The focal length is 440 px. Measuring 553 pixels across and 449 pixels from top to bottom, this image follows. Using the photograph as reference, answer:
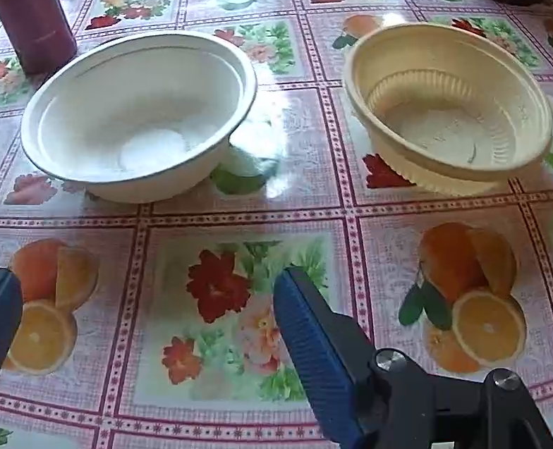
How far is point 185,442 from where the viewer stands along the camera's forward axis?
18.3 cm

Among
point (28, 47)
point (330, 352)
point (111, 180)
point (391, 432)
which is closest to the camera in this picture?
point (391, 432)

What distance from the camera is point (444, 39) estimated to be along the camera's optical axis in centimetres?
29.0

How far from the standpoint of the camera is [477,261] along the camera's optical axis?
23.5 centimetres

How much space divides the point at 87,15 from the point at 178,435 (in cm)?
45.0

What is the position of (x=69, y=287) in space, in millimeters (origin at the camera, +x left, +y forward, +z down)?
(116, 228, 39)

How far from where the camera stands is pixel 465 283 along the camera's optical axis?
0.750ft

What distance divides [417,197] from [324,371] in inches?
7.58

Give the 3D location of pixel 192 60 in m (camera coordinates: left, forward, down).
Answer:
(0.056, 0.288, -0.115)

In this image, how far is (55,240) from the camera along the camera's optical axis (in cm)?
24.6

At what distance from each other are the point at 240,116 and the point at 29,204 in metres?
0.16

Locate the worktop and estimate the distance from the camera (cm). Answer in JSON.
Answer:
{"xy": [310, 204], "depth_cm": 26.0}

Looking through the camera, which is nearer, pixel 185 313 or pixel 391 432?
pixel 391 432

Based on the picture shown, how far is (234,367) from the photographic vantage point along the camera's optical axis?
206 mm

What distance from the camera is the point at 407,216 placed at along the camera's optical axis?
25.4 centimetres

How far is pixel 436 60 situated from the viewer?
0.30m

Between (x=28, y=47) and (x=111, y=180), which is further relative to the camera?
(x=28, y=47)

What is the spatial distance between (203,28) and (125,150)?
17.3 cm
